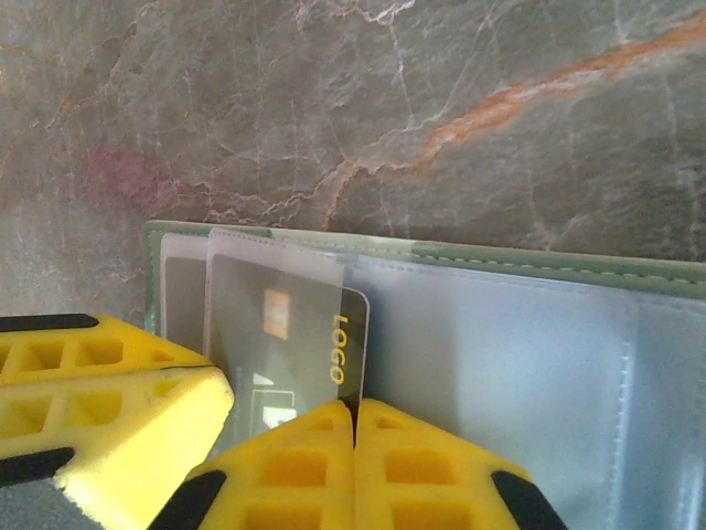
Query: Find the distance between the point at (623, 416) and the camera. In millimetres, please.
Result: The camera is 67 mm from the point at (623, 416).
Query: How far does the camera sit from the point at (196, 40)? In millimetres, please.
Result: Around 131 mm.
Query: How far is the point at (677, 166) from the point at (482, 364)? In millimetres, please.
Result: Close to 44 mm.
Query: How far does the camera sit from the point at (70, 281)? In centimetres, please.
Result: About 20.8 cm from the camera.
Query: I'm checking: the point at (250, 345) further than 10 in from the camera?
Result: no
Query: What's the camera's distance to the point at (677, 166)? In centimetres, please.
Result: The point at (677, 166) sits about 6.3 cm away.
